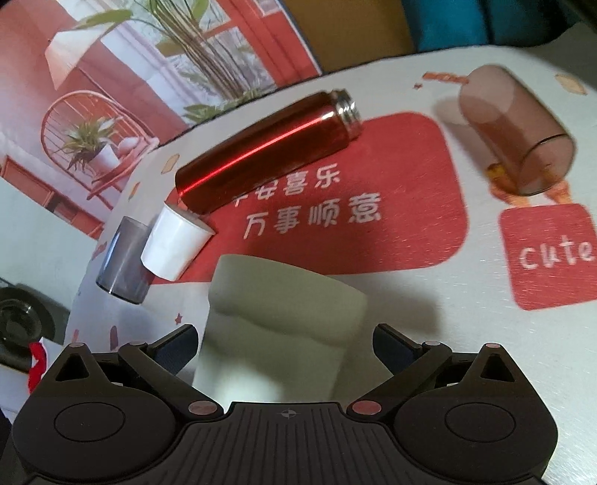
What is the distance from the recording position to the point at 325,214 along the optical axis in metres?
0.240

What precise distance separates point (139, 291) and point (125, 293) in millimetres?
21

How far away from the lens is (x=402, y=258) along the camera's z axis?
0.189 m

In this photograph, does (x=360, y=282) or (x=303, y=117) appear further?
(x=303, y=117)

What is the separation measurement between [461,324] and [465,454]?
0.138 m

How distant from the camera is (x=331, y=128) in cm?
23.1

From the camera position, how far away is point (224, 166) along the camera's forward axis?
0.266 m

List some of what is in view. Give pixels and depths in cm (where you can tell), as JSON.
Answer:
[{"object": "white paper cup", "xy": [175, 243], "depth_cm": 26.0}, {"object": "grey tumbler", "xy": [125, 261], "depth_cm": 29.1}, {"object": "red metal bottle", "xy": [269, 153], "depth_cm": 25.4}, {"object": "brown translucent tumbler", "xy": [515, 131]}]

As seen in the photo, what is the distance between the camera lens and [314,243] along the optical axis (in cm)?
23.2

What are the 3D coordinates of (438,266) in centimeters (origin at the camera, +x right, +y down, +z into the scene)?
(10.6, 0.4, 17.3)

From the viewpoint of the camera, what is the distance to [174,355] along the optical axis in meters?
0.108

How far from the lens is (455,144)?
0.203m

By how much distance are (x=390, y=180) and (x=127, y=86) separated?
719 millimetres

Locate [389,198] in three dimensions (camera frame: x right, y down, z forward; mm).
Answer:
(85, -51, 215)

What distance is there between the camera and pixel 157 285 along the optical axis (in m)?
0.314

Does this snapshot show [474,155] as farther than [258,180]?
No

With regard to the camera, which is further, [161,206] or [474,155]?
[161,206]

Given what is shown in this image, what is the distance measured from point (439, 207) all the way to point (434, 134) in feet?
0.287
